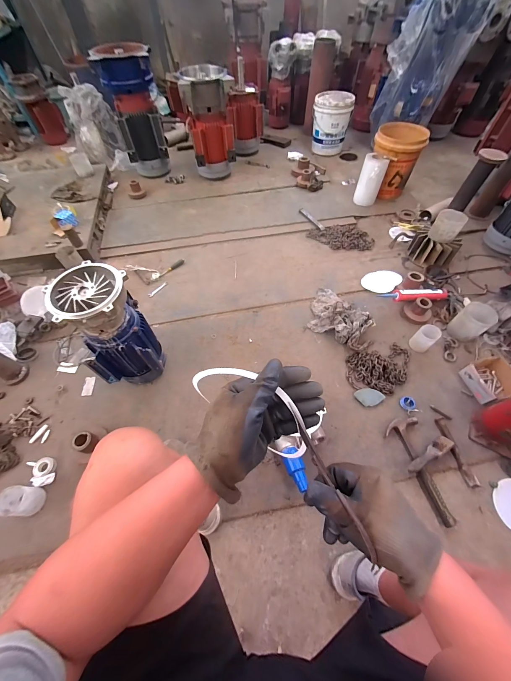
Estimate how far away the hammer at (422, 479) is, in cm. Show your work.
Opposite edges: (390, 422), (455, 525)
Actual size across the view ≈ 40.4 cm
Size in the image = √((455 - 390)² + (525 - 422)²) = 122 px
Focal length ≈ 260 px
Distance from the camera = focal length × actual size / size in the image = 260 × 40.4 / 122 = 86.1 cm
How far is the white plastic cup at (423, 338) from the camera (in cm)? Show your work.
Opposite edges: (412, 350), (437, 326)
Actual size across the view ≈ 14.4 cm
Size in the image = √((437 - 412)² + (350 - 326)²) = 35 px
Distance from the camera = focal length × actual size / size in the image = 260 × 14.4 / 35 = 107.0 cm
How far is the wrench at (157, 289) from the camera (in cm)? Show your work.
Opposite edges: (148, 297), (167, 282)
Actual size across the view ≈ 11.7 cm
Size in the image = √((167 - 148)² + (297 - 282)²) = 24 px
Distance from the camera = focal length × actual size / size in the image = 260 × 11.7 / 24 = 126.8 cm
